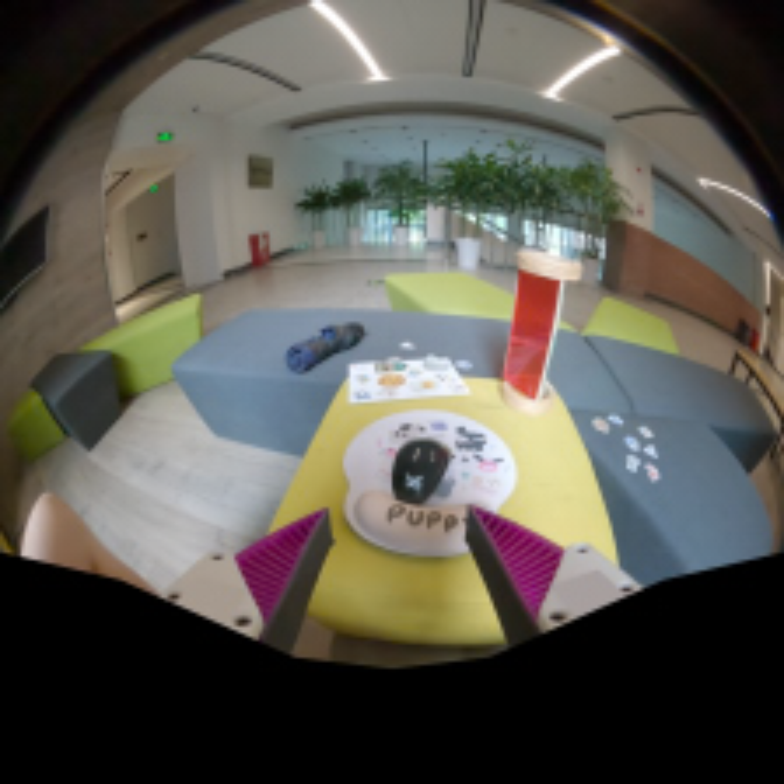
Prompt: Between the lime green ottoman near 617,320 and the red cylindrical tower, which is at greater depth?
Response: The lime green ottoman

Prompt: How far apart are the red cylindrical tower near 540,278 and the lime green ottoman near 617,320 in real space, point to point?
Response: Approximately 111.7 cm

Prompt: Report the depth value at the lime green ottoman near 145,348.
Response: Approximately 120.6 cm

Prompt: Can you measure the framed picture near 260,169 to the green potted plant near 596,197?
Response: Approximately 564.5 cm

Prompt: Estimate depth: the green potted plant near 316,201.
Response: Approximately 547.9 cm

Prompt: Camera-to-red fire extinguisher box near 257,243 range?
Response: Approximately 456.9 cm

